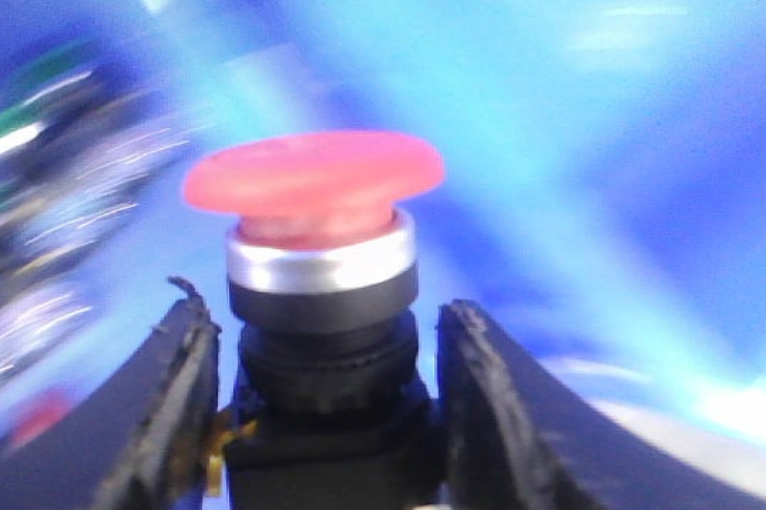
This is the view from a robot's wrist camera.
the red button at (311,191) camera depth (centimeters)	8.5
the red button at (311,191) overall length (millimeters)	34
